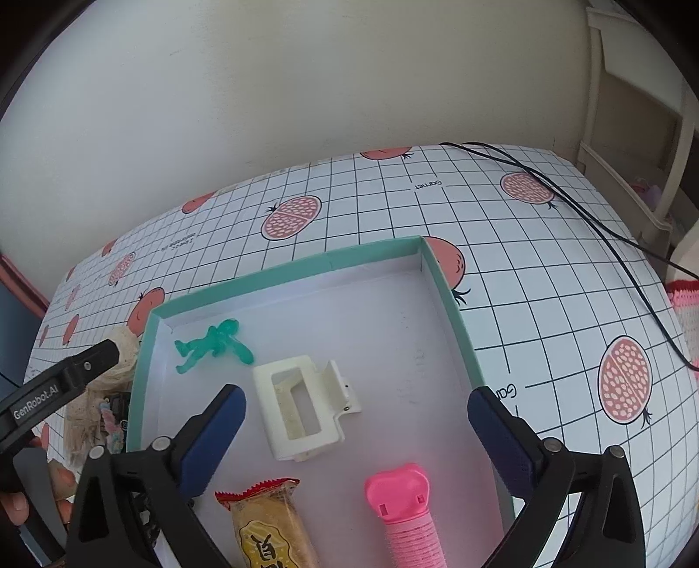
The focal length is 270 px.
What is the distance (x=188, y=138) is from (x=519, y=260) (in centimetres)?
48.9

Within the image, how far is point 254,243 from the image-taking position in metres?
0.248

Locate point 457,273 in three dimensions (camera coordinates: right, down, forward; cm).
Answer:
(7.4, -2.5, 18.3)

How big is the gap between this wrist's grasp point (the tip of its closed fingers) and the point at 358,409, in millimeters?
22

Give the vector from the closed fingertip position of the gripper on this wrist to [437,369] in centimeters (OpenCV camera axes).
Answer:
(4.6, -0.1, 1.6)

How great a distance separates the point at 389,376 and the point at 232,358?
0.109 m

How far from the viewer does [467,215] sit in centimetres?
21.3

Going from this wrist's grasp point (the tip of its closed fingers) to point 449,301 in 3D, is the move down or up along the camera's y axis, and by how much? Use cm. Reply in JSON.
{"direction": "up", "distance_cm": 4.0}

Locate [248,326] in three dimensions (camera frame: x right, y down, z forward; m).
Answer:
(-0.077, 0.014, 0.185)

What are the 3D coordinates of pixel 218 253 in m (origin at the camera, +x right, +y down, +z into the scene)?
(-0.144, -0.058, 0.254)

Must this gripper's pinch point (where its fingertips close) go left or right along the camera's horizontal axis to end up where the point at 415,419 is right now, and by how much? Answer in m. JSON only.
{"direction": "right", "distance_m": 0.032}

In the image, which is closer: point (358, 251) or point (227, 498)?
point (227, 498)

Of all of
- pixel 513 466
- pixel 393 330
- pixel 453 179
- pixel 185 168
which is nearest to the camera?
pixel 513 466

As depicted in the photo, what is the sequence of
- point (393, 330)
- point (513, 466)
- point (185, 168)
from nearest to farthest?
point (513, 466) < point (393, 330) < point (185, 168)

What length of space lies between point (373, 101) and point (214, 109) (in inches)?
9.49

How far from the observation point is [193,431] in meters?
0.067

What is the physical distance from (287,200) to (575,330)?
0.980 ft

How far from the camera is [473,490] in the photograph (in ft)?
0.341

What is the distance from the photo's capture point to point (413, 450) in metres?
0.123

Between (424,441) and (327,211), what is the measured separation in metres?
0.216

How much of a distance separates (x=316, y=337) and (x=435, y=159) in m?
0.251

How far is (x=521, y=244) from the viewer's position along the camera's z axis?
185 millimetres

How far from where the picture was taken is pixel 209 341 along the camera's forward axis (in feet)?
0.555

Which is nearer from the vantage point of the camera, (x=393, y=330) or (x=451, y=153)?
(x=393, y=330)

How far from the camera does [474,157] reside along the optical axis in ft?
0.878

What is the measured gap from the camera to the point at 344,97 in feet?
0.952

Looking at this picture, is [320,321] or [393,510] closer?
[393,510]
